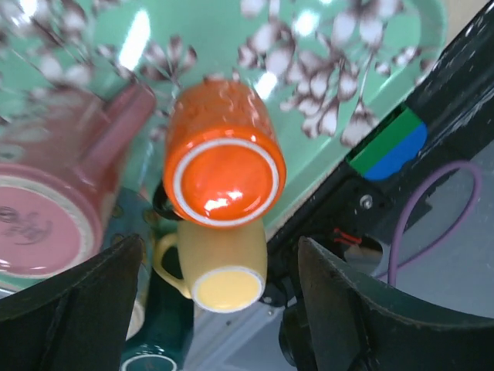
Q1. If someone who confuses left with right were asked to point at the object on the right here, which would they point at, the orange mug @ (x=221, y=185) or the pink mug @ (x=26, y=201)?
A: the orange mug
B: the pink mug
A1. B

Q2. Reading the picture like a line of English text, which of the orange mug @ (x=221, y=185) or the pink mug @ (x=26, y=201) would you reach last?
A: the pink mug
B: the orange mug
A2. B

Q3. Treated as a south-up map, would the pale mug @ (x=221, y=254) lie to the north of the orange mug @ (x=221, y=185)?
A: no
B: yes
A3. B

